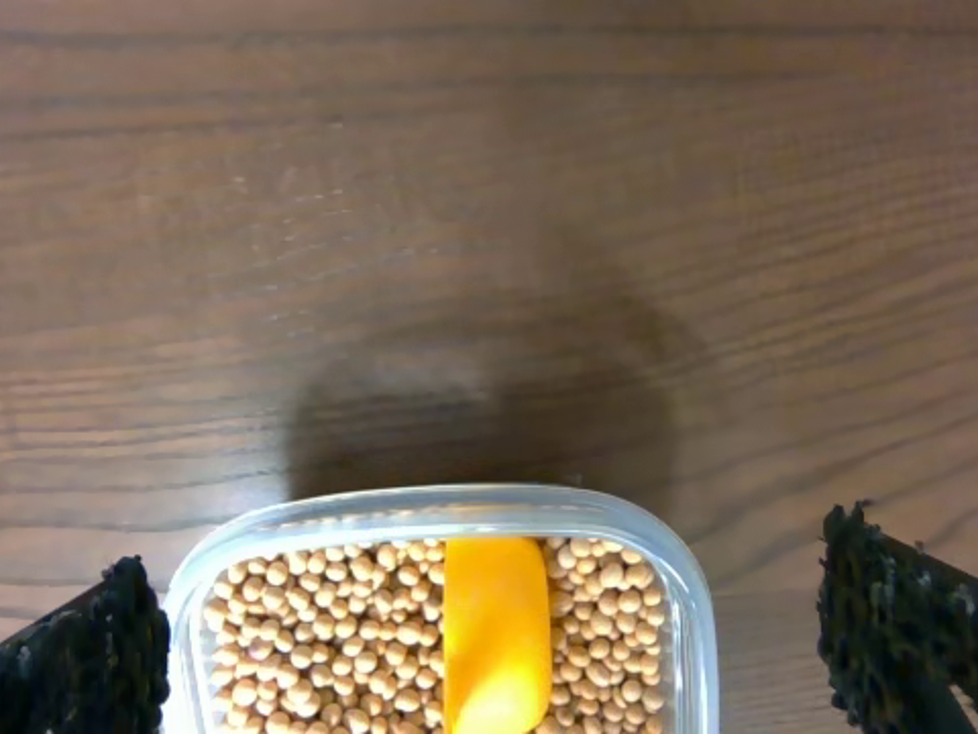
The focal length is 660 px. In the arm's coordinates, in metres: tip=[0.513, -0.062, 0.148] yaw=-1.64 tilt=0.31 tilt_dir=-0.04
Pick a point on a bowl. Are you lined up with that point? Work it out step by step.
Bowl: at (528, 510)
Spot straight below the gripper: (473, 409)
Error right in the picture ≈ 0.016 m
Error up in the picture ≈ -0.016 m
Picture right, in the arm's axes = (cos(yaw), sin(yaw)) = (cos(-1.64), sin(-1.64)) = (-0.069, -0.998)
Picture up, in the arm's axes = (-sin(yaw), cos(yaw)) = (0.998, -0.069)
Move = error right · picture right + error up · picture up = 0.016 · (-0.069, -0.998) + (-0.016) · (0.998, -0.069) = (-0.017, -0.015) m
New position = tip + move = (0.513, -0.062) + (-0.017, -0.015) = (0.496, -0.077) m
Length of the move = √((-0.017)² + (-0.015)²) = 0.023 m
Lined up (within 0.02 m)? 0.023 ≥ 0.02, so no
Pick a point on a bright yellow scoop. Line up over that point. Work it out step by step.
Bright yellow scoop: at (498, 592)
Spot straight below the gripper: (473, 409)
Error right in the picture ≈ 0.008 m
Error up in the picture ≈ -0.041 m
Picture right, in the arm's axes = (cos(yaw), sin(yaw)) = (cos(-1.64), sin(-1.64)) = (-0.069, -0.998)
Picture up, in the arm's axes = (-sin(yaw), cos(yaw)) = (0.998, -0.069)
Move = error right · picture right + error up · picture up = 0.008 · (-0.069, -0.998) + (-0.041) · (0.998, -0.069) = (-0.041, -0.005) m
New position = tip + move = (0.513, -0.062) + (-0.041, -0.005) = (0.472, -0.067) m
Length of the move = √((-0.041)² + (-0.005)²) = 0.041 m
Lined up to begin with (within 0.02 m)? 0.041 ≥ 0.02, so no
